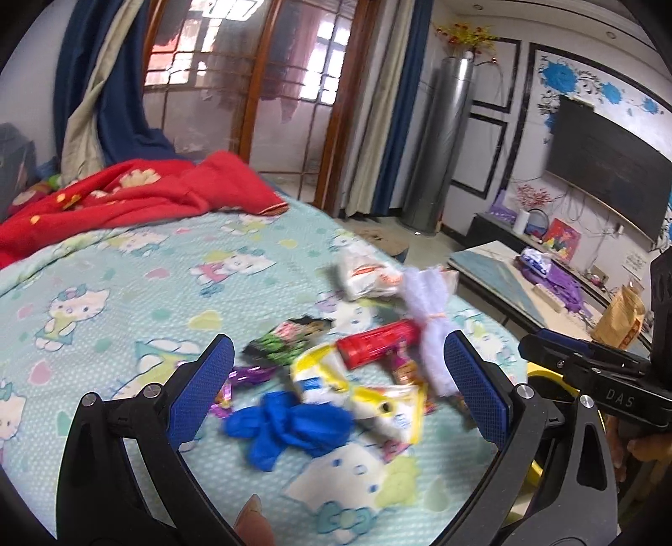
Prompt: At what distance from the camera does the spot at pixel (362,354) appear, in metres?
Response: Estimated at 0.227 m.

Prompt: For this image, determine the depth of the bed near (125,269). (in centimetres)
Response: Close to 27.0 cm.

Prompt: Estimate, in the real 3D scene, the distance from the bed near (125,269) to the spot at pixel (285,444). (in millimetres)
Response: 308 mm or so.

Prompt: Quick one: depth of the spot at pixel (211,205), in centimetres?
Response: Maybe 46.1 cm.

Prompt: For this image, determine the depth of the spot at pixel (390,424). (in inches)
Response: 6.1 in or so.

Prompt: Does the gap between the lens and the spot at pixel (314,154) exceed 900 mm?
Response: yes

